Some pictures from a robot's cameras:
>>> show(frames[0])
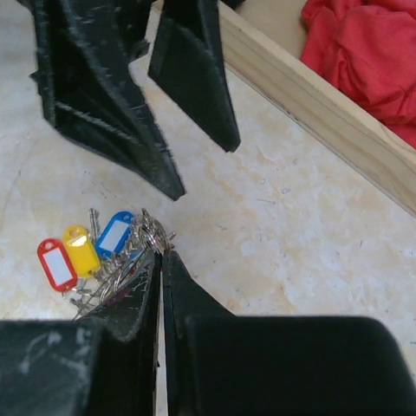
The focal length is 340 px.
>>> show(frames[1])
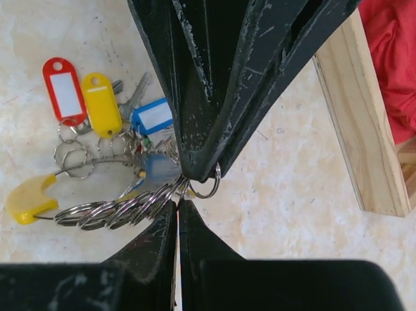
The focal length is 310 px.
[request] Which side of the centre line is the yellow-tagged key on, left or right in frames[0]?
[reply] left
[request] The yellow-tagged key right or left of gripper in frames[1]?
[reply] left
